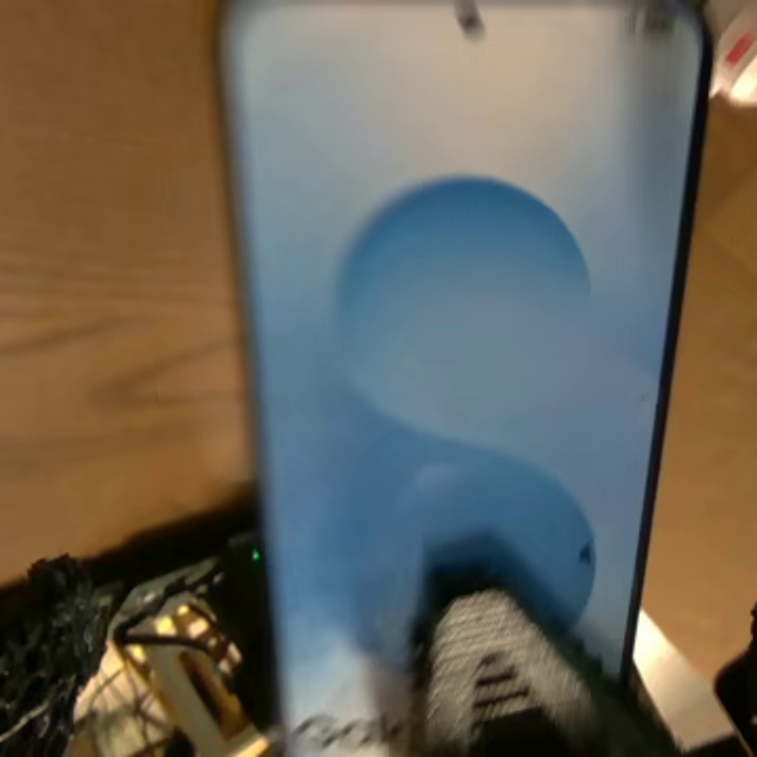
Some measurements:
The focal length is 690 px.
Question: Is the phone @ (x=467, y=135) within 1.3 in of the gripper's line of approach? Yes or no?
Answer: No

